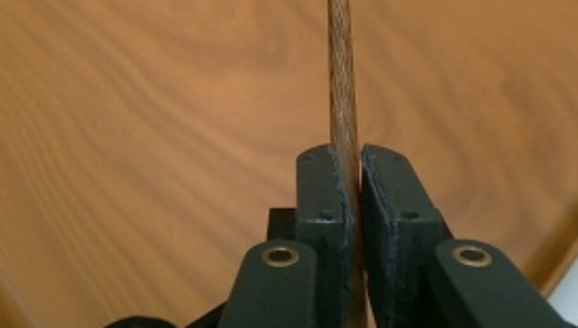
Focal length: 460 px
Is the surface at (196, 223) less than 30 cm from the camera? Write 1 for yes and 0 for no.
1
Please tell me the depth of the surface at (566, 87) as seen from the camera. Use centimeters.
17.3 cm
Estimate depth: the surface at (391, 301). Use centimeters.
7.7 cm
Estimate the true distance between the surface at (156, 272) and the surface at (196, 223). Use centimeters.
2.0 cm
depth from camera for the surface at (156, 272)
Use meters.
0.154 m
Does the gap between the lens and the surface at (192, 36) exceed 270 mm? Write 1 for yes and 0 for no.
0
